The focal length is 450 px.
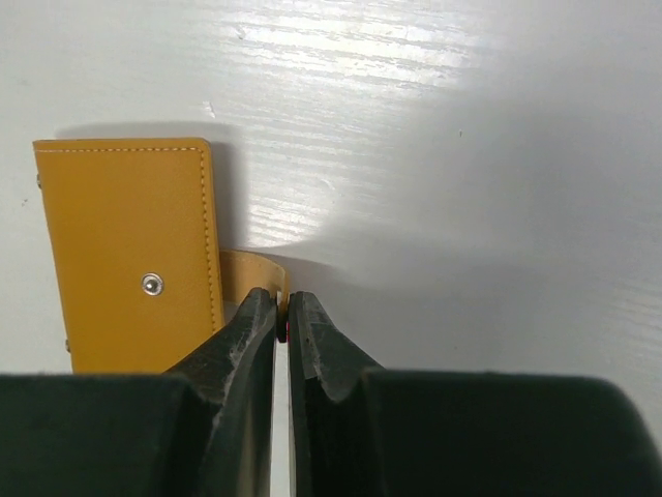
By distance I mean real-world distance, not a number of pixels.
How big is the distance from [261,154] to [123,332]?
0.088m

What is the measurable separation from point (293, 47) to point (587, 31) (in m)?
0.085

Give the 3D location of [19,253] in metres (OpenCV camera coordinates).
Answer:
(-0.146, 0.002, 0.195)

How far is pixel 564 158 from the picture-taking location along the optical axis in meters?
0.139

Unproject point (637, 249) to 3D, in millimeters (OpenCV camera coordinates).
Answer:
(91, 0, 141)

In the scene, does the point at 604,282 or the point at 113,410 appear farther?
the point at 604,282

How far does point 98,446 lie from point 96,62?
17.4 cm

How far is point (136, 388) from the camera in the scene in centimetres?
3.2

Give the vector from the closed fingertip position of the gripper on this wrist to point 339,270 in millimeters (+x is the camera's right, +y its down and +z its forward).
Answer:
(19, -10, 15)

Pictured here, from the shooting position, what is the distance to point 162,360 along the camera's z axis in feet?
0.562

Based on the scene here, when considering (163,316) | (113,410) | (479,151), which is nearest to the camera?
(113,410)

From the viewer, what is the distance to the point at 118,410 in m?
0.030

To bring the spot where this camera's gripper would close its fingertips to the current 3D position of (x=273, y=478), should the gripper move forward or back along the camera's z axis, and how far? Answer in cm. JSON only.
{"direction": "forward", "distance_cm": 4.8}

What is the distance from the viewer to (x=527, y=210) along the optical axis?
0.476 ft

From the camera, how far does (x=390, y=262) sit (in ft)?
0.521

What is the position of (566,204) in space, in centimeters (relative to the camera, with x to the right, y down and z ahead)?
(7.1, -1.3, 14.2)

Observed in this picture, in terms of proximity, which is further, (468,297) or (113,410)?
(468,297)

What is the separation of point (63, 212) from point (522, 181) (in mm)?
160

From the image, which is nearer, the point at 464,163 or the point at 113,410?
the point at 113,410

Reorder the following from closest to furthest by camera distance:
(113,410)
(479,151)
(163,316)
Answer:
(113,410) → (479,151) → (163,316)

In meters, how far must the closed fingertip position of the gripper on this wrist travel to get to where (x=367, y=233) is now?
0.038

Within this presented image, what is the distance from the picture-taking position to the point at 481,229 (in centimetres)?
14.9

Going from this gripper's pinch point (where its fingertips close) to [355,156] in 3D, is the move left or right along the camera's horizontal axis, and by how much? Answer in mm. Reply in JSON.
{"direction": "right", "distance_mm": 24}

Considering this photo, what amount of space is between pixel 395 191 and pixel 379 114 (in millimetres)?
26

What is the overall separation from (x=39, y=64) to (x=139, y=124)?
0.050 m

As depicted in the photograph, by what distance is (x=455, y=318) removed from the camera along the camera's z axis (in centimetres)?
15.9

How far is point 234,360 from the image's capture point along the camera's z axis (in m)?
0.084
